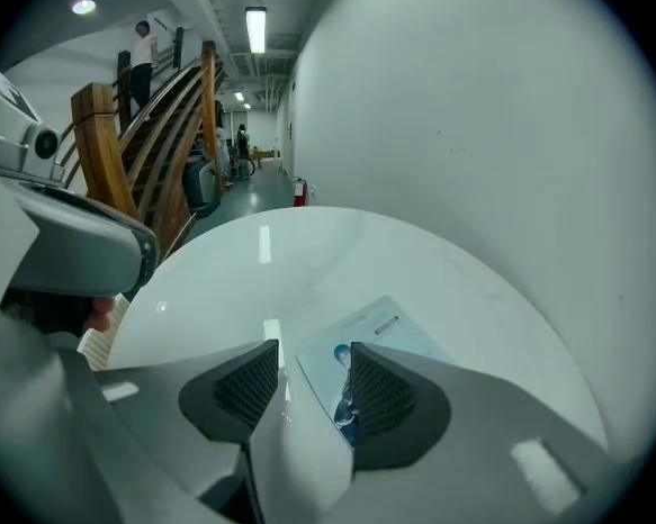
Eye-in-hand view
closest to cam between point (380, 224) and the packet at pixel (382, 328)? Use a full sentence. Looking at point (380, 224) and the packet at pixel (382, 328), what sits nearer the lens is the packet at pixel (382, 328).
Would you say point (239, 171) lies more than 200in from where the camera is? No
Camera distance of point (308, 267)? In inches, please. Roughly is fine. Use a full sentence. Point (308, 267) is at a depth of 8in.
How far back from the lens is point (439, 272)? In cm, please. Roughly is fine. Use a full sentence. Point (439, 272) has a depth from the camera of 23cm.
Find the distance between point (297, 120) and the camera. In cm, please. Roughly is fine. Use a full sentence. Point (297, 120) lies at roughly 188cm from the camera.
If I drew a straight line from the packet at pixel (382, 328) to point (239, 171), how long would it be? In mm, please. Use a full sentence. The actual distance between the packet at pixel (382, 328) and point (239, 171) is close to 3754mm.
